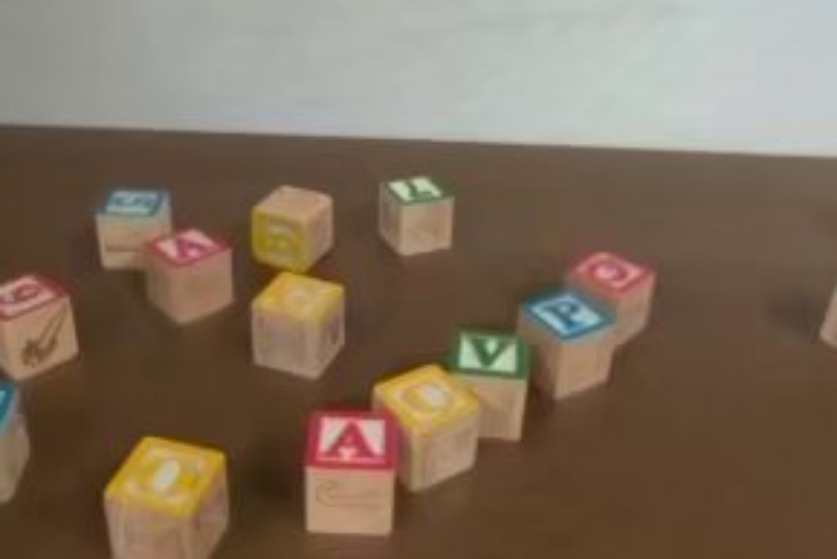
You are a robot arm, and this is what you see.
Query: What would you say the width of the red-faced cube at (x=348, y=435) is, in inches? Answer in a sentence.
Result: For the red-faced cube at (x=348, y=435), the width is 1 in.
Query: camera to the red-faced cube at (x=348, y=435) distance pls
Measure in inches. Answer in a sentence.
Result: Seen from the camera, the red-faced cube at (x=348, y=435) lies at a depth of 13 in.
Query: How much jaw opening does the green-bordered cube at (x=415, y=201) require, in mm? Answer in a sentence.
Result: A grasp on the green-bordered cube at (x=415, y=201) requires a jaw opening of about 38 mm.
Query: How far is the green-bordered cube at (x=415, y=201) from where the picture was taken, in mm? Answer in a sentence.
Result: The green-bordered cube at (x=415, y=201) is at a depth of 481 mm.
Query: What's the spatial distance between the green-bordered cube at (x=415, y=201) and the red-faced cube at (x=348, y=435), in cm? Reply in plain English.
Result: Straight-line distance, the green-bordered cube at (x=415, y=201) to the red-faced cube at (x=348, y=435): 18 cm.
